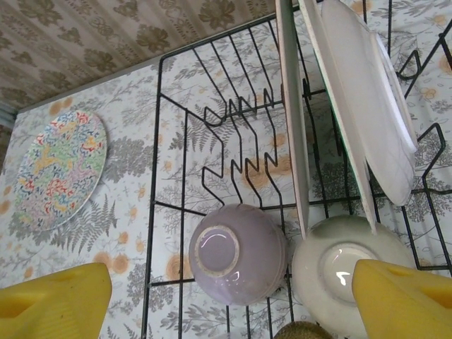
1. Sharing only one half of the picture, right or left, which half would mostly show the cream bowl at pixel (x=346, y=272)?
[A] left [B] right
B
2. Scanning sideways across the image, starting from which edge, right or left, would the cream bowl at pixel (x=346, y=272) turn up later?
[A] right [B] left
B
